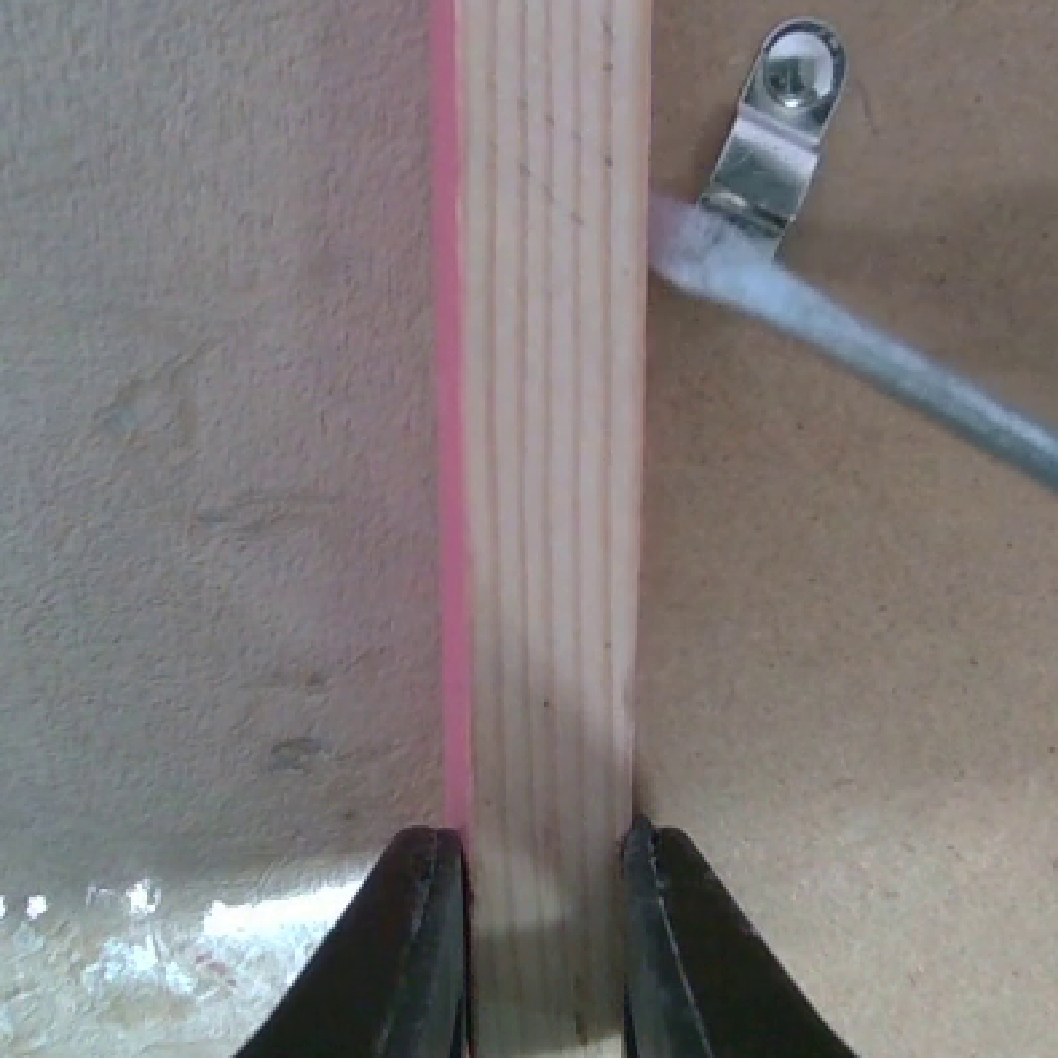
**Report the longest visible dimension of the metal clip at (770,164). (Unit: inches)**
Approximately 0.7 inches.

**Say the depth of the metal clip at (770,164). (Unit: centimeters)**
The metal clip at (770,164) sits about 8.5 centimeters away.

